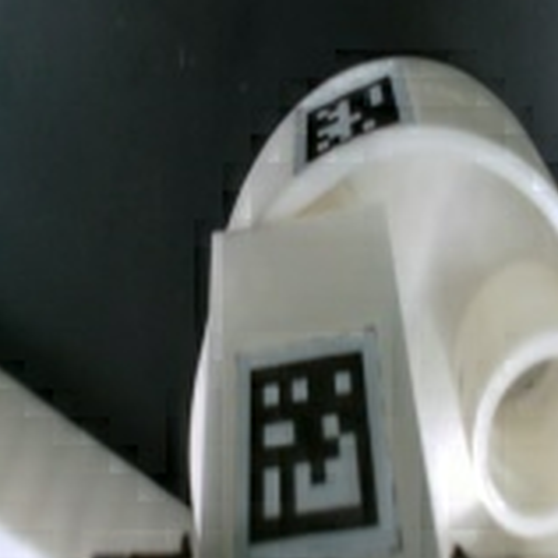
lens-to-spot at (213, 61) distance - 13.9 cm.
nearest to cam (the spot at (135, 54)|the spot at (277, 224)) - The spot at (277, 224).
the spot at (393, 15) depth value - 13.4 cm.
measured depth of the spot at (393, 1) - 13.3 cm.
measured depth of the spot at (436, 280) - 14.0 cm.
distance camera to the spot at (143, 146) - 14.5 cm.
